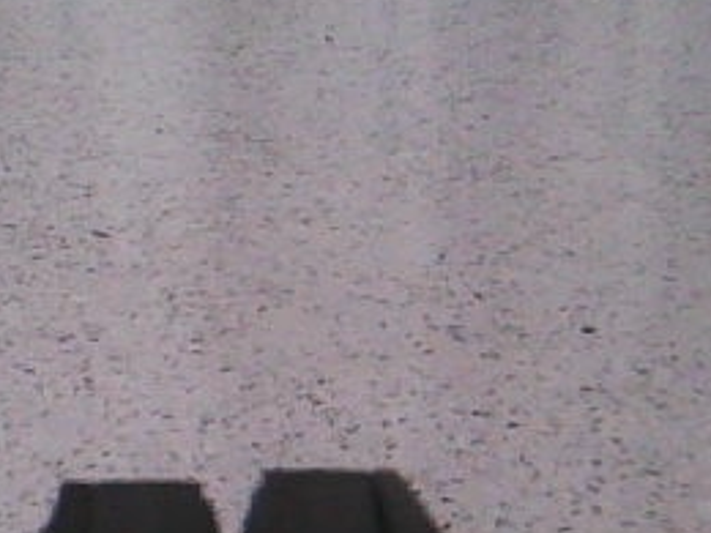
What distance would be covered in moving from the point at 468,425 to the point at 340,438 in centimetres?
2.7

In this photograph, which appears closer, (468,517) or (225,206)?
(468,517)

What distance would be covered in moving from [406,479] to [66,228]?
5.30 inches

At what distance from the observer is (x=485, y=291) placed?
33.4 centimetres

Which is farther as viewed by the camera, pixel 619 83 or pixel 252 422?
pixel 619 83

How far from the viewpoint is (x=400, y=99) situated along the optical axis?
44.3cm

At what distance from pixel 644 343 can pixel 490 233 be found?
2.32 inches

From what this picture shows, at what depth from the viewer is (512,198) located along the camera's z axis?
1.248 feet

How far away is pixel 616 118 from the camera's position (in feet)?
1.415

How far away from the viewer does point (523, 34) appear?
0.501 meters

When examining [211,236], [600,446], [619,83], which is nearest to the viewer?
[600,446]

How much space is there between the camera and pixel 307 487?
0.351 ft

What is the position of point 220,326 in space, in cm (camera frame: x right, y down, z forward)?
(-3.2, 1.4, 31.6)

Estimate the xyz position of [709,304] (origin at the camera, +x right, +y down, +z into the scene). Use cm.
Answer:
(8.3, 0.9, 33.2)

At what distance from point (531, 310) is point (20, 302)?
123mm

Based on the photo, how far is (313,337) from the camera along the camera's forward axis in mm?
312

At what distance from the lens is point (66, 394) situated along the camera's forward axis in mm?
288

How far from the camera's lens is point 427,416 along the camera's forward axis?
287 millimetres

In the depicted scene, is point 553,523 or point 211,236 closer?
point 553,523

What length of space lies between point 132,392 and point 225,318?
0.119 feet

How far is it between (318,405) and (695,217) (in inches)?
5.37

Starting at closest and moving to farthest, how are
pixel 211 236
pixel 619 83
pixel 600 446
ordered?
pixel 600 446
pixel 211 236
pixel 619 83

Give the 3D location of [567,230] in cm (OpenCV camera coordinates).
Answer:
(5.5, -1.0, 36.3)
